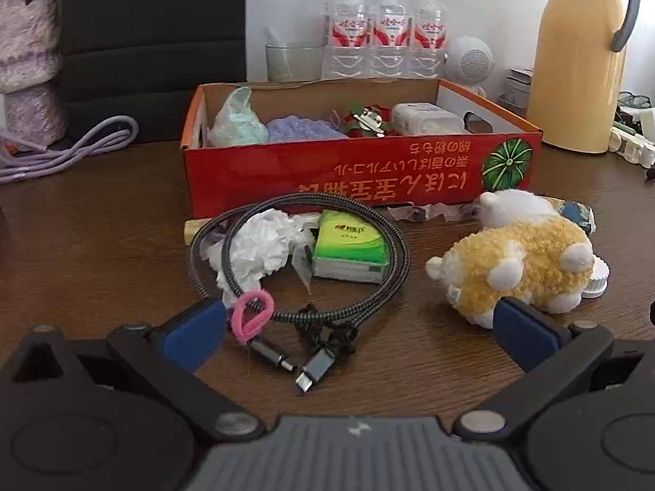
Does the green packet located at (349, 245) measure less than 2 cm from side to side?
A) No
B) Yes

A)

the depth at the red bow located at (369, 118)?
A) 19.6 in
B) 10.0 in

A)

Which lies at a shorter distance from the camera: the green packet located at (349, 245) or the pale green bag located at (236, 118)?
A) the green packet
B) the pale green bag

A)

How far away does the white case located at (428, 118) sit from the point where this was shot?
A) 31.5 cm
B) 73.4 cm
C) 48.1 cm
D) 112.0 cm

C)

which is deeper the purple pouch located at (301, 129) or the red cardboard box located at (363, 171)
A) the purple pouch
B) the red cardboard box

A)

